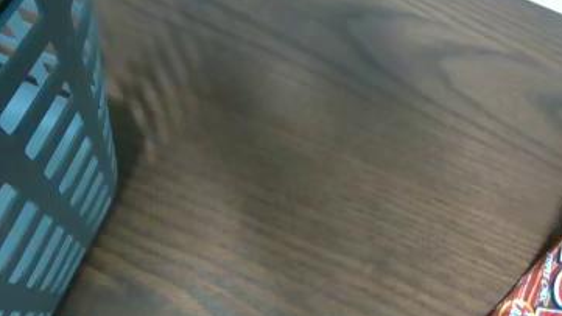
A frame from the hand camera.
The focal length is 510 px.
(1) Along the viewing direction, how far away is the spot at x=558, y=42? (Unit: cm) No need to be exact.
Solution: Around 44 centimeters
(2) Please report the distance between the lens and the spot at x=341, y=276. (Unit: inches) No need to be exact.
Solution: Around 14 inches
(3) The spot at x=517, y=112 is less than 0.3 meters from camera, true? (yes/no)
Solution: No
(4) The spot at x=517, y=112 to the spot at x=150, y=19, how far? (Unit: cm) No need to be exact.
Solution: Around 30 centimeters
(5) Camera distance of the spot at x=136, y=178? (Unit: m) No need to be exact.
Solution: Around 0.35 meters
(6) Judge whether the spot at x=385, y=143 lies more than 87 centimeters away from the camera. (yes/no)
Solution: No
